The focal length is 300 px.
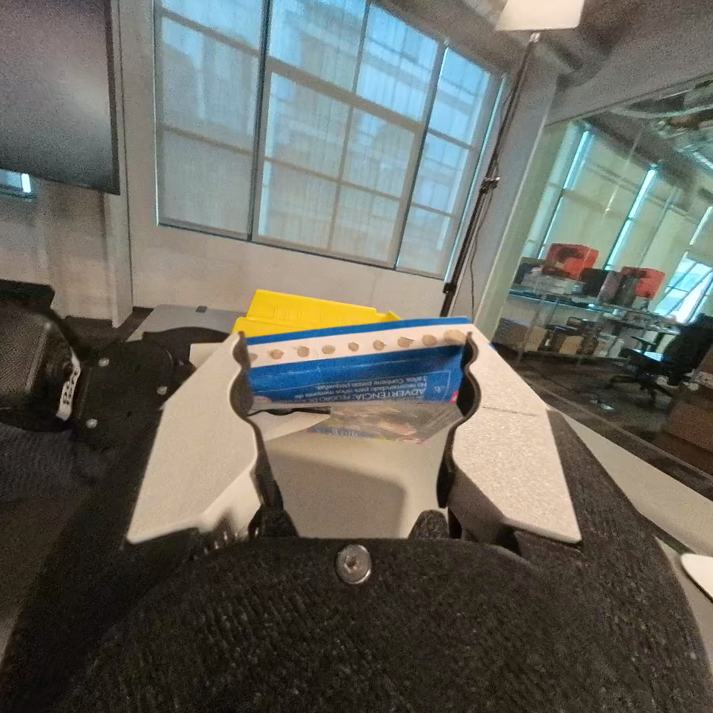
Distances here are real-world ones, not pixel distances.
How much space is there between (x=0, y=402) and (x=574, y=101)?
159.60 inches

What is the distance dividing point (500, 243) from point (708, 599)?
3504 millimetres

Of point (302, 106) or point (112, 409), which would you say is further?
point (302, 106)

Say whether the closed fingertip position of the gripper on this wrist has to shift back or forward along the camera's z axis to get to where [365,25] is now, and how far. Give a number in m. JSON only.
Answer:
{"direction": "forward", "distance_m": 2.337}

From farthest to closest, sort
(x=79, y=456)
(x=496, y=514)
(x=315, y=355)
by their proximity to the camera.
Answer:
1. (x=79, y=456)
2. (x=315, y=355)
3. (x=496, y=514)

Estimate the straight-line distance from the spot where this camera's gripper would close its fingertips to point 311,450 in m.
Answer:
0.219

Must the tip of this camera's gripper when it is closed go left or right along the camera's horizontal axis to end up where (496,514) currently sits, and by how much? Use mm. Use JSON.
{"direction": "right", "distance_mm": 29}

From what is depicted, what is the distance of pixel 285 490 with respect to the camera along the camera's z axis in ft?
0.893

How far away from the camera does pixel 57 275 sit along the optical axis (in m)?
2.103

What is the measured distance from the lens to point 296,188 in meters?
2.732

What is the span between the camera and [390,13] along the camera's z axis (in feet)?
8.226

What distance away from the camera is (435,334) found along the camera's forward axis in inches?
5.57

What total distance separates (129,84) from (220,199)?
0.834 metres

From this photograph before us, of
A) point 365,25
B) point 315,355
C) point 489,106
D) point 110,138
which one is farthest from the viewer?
point 489,106

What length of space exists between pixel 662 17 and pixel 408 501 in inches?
150.72

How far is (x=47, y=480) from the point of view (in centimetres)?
23.5

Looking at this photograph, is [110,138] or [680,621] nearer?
[680,621]

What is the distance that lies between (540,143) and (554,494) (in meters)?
4.139

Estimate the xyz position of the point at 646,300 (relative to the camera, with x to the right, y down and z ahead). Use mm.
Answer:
(4033, -777, 4157)

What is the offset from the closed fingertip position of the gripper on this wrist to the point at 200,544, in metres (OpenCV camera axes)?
(-0.030, 0.051, -0.094)

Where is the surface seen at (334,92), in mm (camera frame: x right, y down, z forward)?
(-191, -2278, 2579)

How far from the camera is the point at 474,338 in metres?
0.121

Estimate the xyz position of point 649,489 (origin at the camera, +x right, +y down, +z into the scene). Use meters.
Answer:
(0.387, 0.175, 0.394)

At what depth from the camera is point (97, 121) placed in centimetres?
105.4

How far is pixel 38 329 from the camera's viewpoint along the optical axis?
0.128 m

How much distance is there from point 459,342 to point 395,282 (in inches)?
132.47

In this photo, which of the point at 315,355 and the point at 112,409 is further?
the point at 112,409
